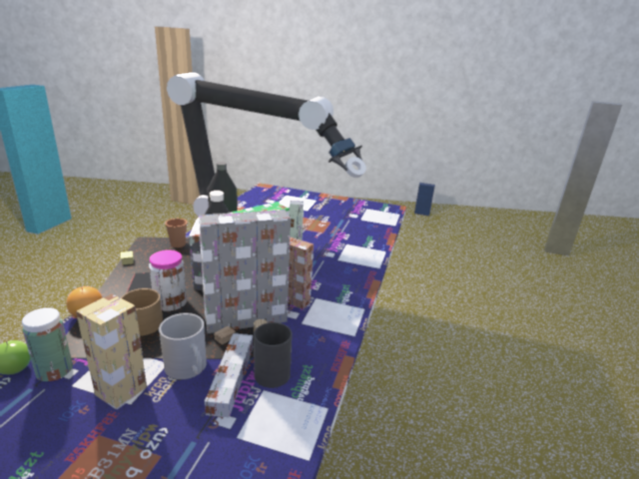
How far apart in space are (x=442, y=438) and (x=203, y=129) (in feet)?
5.039

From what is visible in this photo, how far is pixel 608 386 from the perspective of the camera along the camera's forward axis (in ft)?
7.044

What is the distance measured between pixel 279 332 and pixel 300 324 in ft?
0.577

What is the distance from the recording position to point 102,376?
0.821m

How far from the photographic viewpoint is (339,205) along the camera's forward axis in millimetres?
1890

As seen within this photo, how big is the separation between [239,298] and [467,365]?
5.228ft

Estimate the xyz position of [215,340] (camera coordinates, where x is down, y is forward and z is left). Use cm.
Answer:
(24.1, 103.7, 24.8)

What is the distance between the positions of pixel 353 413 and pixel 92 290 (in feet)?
4.137

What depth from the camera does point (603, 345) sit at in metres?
2.439

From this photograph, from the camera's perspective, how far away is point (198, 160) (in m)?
1.454

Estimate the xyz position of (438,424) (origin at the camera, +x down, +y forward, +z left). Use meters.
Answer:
(0.797, 1.874, -0.513)

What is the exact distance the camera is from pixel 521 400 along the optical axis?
2.028 metres

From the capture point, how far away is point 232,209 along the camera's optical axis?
1.305 m

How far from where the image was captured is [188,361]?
2.967 feet

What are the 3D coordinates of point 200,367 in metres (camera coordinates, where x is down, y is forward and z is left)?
(0.260, 0.881, 0.241)

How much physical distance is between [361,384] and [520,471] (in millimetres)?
719

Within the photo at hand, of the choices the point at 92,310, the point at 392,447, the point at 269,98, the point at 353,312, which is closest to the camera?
the point at 92,310

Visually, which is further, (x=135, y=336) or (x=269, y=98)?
(x=269, y=98)

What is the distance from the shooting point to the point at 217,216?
3.211 ft

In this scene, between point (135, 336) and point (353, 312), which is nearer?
point (135, 336)

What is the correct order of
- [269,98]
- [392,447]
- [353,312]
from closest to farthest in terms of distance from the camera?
1. [353,312]
2. [269,98]
3. [392,447]

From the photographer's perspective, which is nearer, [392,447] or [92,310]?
[92,310]

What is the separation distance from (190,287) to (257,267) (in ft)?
1.029
